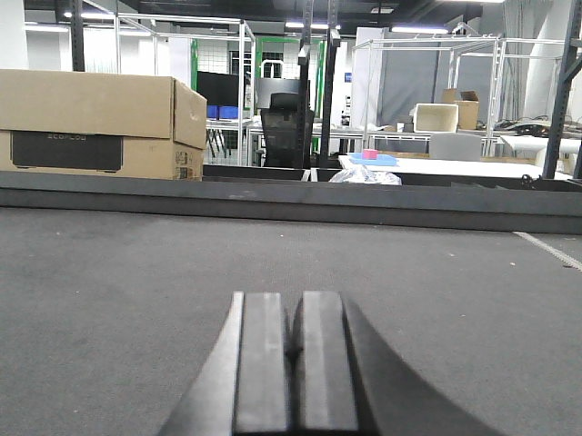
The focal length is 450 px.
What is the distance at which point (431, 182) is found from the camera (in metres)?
1.802

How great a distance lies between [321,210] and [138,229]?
0.355 m

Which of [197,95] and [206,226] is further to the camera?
[197,95]

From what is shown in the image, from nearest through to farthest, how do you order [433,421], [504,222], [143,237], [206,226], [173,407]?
[433,421] < [173,407] < [143,237] < [206,226] < [504,222]

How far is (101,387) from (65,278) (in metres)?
0.268

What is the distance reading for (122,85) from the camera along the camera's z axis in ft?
3.007

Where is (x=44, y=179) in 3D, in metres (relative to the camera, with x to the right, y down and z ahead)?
(-0.503, -0.050, 0.927)

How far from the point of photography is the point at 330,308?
4.12 inches

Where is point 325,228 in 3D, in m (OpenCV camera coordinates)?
(0.068, 0.049, 0.885)

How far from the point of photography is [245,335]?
0.095m

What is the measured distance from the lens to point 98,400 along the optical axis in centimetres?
37.2

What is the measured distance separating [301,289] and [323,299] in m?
0.502

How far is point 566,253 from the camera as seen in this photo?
0.814 meters

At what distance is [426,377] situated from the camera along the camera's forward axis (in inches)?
16.75

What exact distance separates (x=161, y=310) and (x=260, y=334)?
1.538 feet

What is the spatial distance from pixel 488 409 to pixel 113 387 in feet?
1.052

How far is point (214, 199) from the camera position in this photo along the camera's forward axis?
92.4 centimetres

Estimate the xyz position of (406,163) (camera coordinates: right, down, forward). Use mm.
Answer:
(547, -194, 2135)

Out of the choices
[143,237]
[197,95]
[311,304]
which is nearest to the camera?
[311,304]

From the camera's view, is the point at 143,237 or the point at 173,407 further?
the point at 143,237

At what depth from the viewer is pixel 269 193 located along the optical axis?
91.2cm

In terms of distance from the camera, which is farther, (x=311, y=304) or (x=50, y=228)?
(x=50, y=228)

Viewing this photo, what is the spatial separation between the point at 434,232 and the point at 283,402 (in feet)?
2.810
